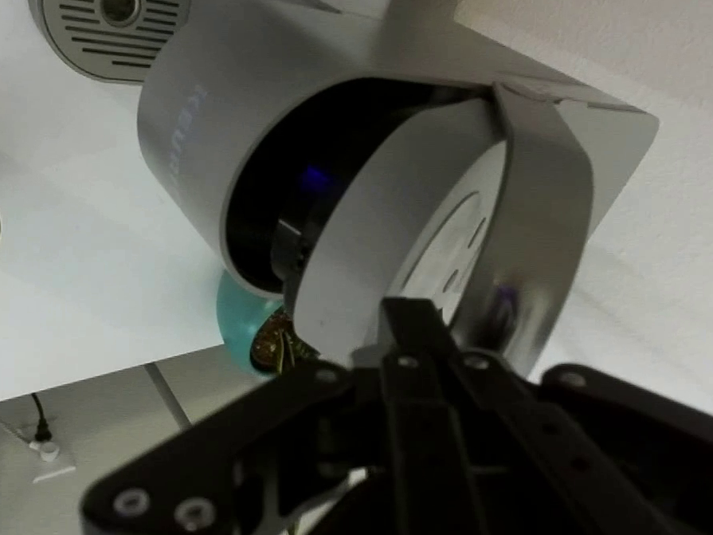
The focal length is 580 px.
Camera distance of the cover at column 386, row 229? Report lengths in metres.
0.198 m or so.
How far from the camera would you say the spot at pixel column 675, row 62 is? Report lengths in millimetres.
Somewhere near 610 mm.
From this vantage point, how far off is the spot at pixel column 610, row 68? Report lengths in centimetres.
Estimated at 65.4 cm.
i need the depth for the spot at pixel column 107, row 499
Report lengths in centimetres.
That's 8.2 cm.
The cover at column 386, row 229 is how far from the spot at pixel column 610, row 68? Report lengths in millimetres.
Looks like 562 mm.
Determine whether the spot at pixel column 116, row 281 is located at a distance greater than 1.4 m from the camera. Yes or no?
no
